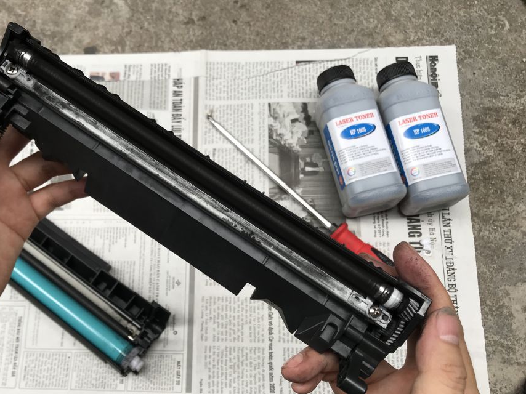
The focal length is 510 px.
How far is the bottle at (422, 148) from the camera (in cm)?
56.0
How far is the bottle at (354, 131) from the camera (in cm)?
56.3
